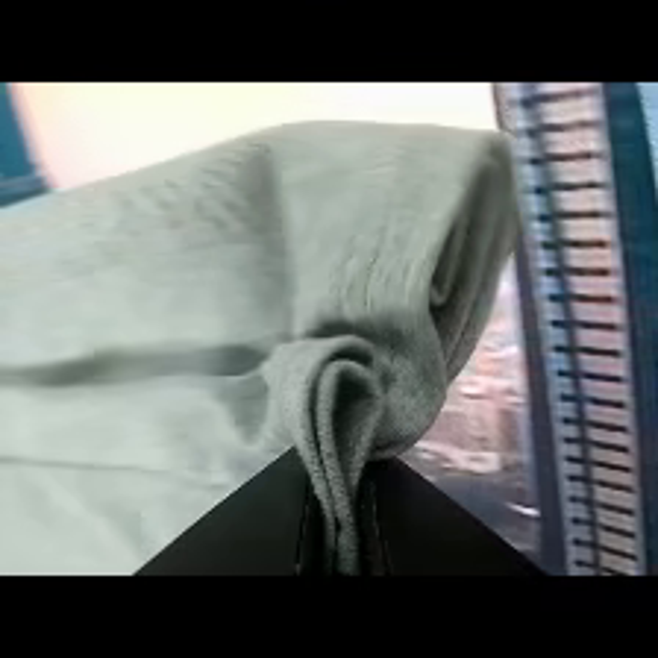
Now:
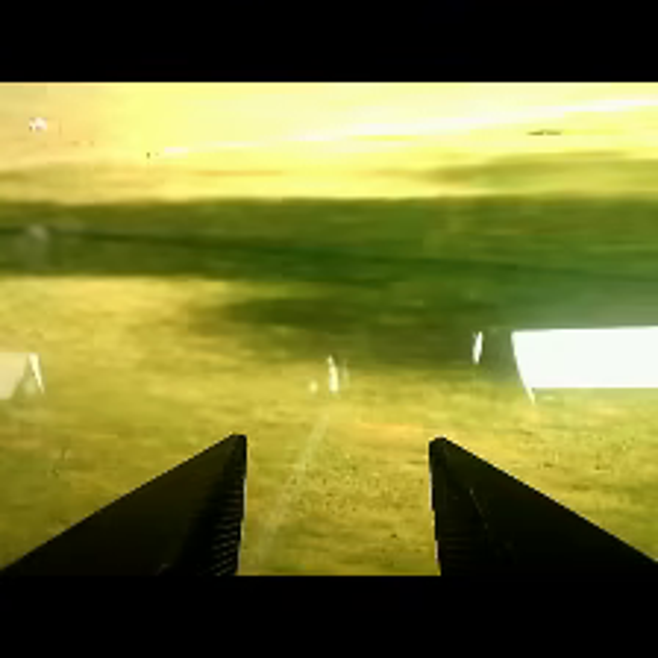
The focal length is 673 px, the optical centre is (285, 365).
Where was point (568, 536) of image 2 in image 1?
on the gripper
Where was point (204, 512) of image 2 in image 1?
on the gripper
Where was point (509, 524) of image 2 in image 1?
on the gripper
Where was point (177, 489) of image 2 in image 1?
on the gripper
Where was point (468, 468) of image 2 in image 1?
on the gripper
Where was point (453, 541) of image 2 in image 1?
on the gripper
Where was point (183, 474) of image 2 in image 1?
on the gripper
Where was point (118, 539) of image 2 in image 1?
on the gripper
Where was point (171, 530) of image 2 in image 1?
on the gripper
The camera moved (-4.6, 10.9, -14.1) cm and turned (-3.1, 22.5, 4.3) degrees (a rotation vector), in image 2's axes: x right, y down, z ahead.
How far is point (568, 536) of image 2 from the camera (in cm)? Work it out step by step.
Same point in image 1: it moves with the camera, so can't triangulate
Estimated depth ≈ 11.6 cm
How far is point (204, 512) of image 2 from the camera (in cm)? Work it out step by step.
Same point in image 1: it moves with the camera, so can't triangulate
Estimated depth ≈ 13.1 cm
